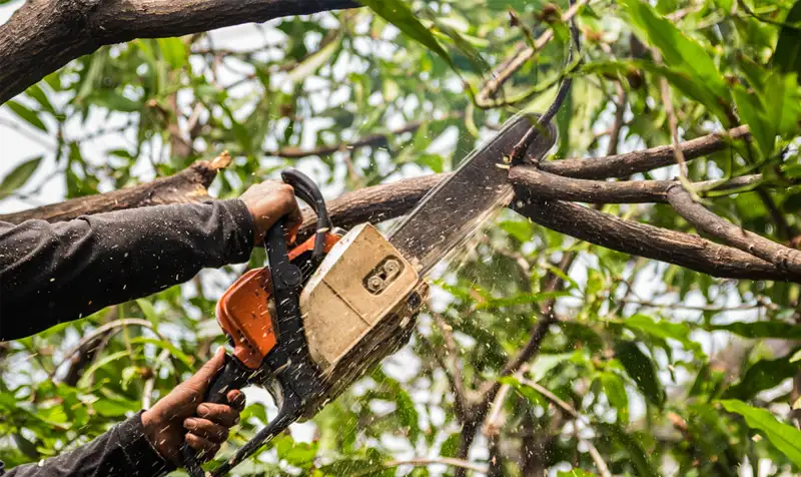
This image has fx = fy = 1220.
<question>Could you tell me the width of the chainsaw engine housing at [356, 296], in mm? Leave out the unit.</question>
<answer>198</answer>
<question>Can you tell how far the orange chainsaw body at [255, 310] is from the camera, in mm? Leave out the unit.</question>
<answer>1786</answer>
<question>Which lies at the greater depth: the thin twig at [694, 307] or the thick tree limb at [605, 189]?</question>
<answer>thin twig</answer>
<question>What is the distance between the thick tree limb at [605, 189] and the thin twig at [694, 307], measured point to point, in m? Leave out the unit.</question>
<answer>0.759</answer>
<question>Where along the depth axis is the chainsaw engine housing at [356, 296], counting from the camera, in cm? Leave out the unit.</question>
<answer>176.9</answer>
